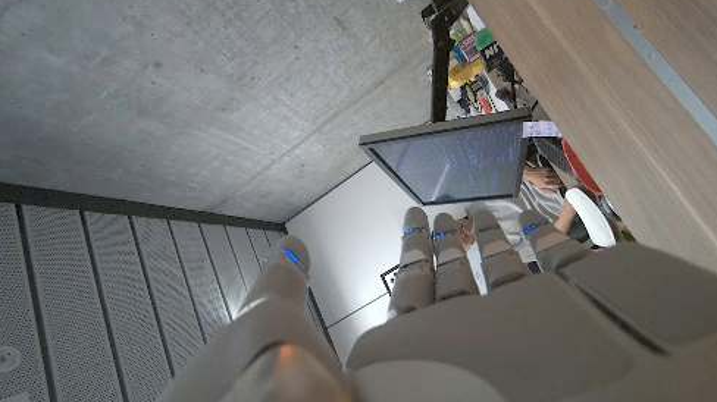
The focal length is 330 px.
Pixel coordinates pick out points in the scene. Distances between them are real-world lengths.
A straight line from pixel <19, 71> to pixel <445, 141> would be 119.8 cm long.
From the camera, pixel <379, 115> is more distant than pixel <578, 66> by 170.6 cm.
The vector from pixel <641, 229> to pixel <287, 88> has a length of 139.4 cm.
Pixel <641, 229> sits 41.9 cm from the camera.
